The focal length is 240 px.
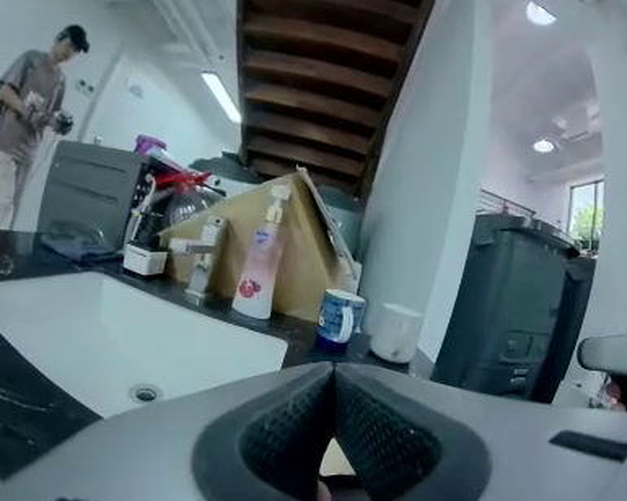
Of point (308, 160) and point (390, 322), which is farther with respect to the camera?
point (308, 160)

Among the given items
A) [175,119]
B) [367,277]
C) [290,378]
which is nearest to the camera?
[290,378]

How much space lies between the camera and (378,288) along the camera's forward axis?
1.37 meters

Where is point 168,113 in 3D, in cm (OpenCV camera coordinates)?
(-182.8, -169.7, 259.0)

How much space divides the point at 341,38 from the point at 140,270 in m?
1.84

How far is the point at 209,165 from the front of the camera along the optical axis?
4.574 ft

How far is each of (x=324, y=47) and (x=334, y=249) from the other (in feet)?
5.59

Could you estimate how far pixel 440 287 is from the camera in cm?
73.1

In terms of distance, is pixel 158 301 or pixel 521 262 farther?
pixel 521 262

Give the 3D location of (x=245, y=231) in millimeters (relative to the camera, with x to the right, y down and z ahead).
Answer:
(-146, -40, 513)

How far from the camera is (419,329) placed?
1.345 ft

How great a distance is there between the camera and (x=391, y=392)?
3.19 inches

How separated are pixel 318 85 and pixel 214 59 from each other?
141.5 cm

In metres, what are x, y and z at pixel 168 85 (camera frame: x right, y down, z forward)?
(-1.785, -1.983, 2.409)

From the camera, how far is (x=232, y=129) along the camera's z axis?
3.38 m

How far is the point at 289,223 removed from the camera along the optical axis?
1.638 feet

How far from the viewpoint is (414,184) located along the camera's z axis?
1.19m

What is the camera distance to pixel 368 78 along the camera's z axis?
1581 millimetres

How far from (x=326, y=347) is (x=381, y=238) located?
51.66 inches

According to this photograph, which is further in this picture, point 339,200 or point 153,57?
point 153,57

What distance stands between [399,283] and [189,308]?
0.88 metres

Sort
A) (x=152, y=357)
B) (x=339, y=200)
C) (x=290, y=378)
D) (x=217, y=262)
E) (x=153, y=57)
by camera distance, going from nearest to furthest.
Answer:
1. (x=290, y=378)
2. (x=152, y=357)
3. (x=217, y=262)
4. (x=339, y=200)
5. (x=153, y=57)

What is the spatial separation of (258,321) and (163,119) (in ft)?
10.59
